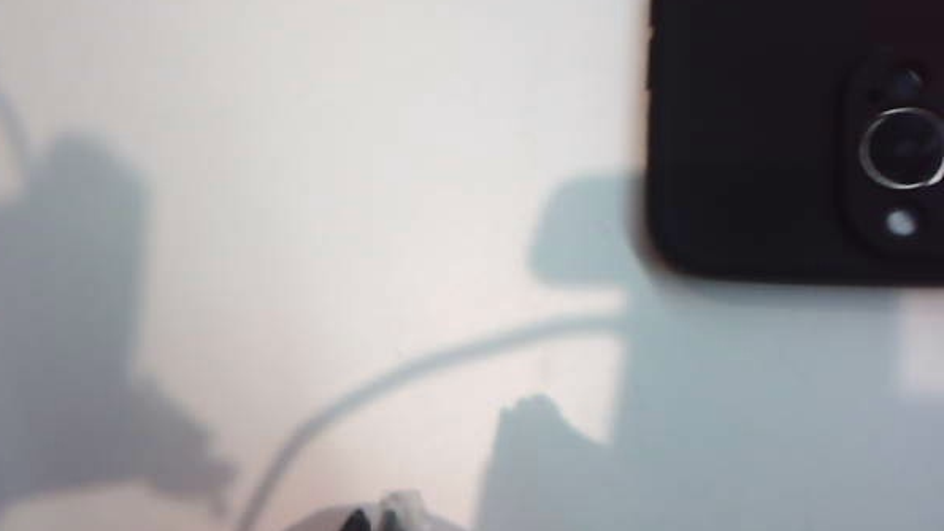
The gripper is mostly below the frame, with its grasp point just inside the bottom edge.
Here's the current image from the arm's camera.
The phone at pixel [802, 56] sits 111 millimetres from the gripper's fingertips.
